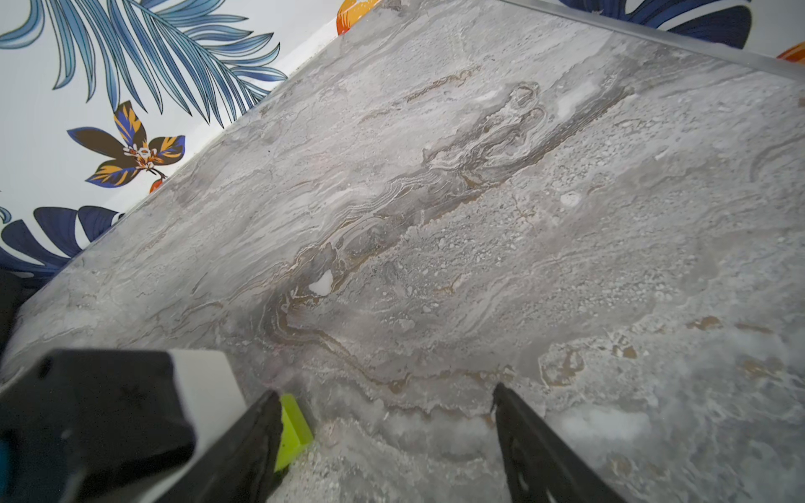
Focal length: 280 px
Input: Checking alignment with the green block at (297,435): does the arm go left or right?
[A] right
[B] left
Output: B
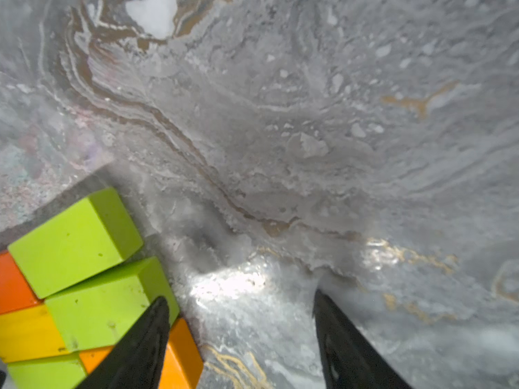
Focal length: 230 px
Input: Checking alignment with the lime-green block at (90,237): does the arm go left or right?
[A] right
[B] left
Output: B
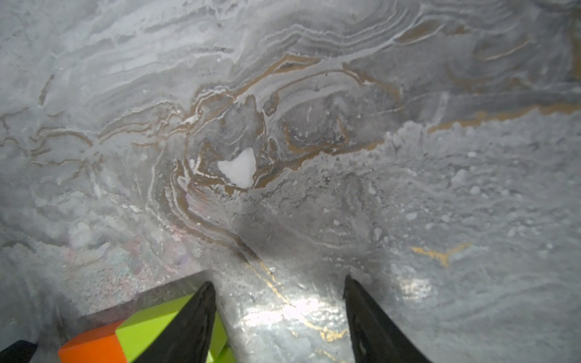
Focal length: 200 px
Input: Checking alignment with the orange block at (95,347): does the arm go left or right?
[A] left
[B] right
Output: A
